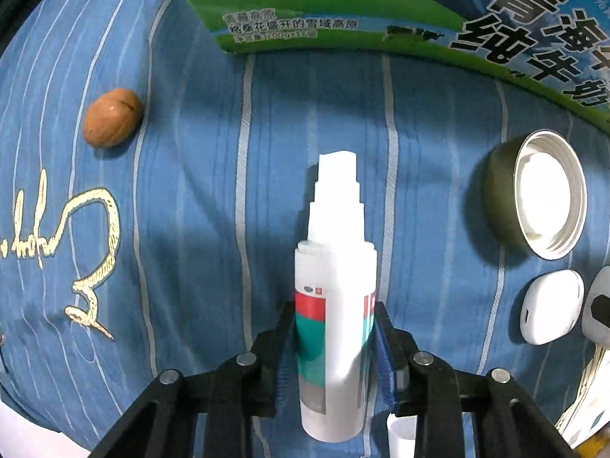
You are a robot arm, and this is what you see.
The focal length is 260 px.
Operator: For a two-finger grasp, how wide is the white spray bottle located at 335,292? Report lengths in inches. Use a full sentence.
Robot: To fit around the white spray bottle located at 335,292, the fingers should spread 1.2 inches.
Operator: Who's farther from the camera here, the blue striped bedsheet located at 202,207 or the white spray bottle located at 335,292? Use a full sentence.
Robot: In this photo, of the blue striped bedsheet located at 202,207 and the white spray bottle located at 335,292, the more distant one is the blue striped bedsheet.
